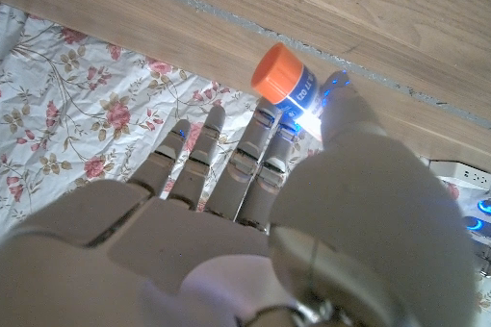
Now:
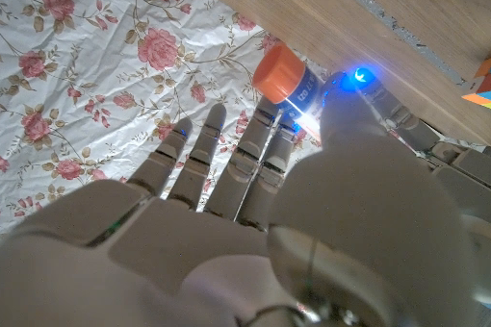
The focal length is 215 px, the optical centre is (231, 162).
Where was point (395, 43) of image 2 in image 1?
[414, 104]
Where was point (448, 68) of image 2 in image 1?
[475, 117]
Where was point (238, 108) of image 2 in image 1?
hidden
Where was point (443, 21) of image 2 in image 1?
[458, 84]
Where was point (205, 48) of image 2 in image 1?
[235, 130]
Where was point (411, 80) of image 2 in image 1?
[438, 129]
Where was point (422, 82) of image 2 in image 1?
[450, 130]
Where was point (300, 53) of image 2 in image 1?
hidden
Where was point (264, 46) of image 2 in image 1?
hidden
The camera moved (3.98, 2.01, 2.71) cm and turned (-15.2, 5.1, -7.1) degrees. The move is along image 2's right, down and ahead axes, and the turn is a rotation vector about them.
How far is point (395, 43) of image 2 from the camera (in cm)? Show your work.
Match in image 1: (414, 104)
Lens distortion: small, but non-square pixels can throw off triangulation
Estimated depth ≈ 33.6 cm
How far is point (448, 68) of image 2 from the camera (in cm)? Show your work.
Match in image 1: (475, 117)
Lens distortion: small, but non-square pixels can throw off triangulation
Estimated depth ≈ 33.7 cm
